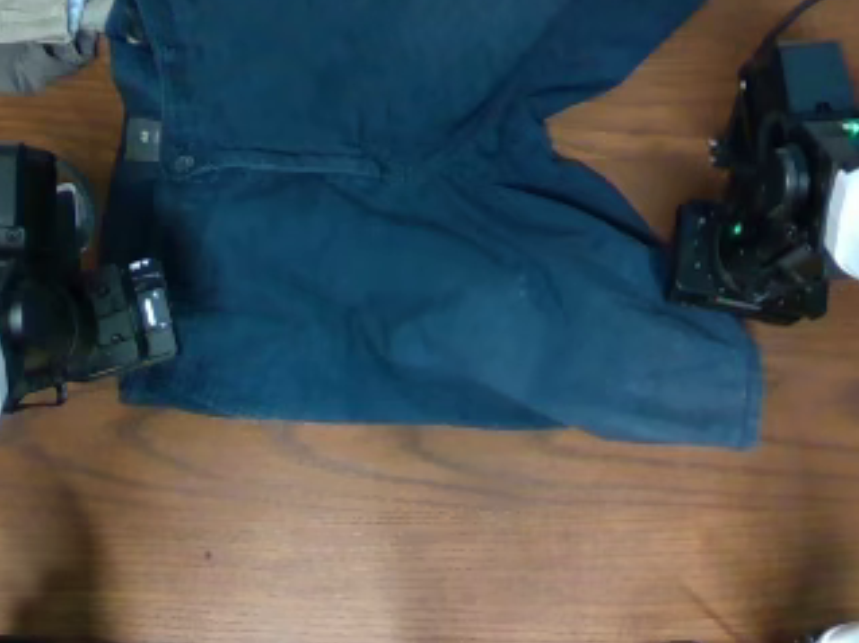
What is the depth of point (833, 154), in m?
0.62
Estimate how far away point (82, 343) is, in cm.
74.8
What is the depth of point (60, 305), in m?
0.72
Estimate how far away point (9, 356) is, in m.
0.61
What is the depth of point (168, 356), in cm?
78.2
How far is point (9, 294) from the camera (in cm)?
60.6
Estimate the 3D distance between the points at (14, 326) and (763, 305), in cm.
47.2
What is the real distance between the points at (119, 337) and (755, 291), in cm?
40.4
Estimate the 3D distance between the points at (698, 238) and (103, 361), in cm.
39.1
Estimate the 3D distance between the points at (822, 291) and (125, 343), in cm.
45.1
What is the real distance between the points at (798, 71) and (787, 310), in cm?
16.8
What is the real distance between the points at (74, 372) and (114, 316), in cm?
4.3
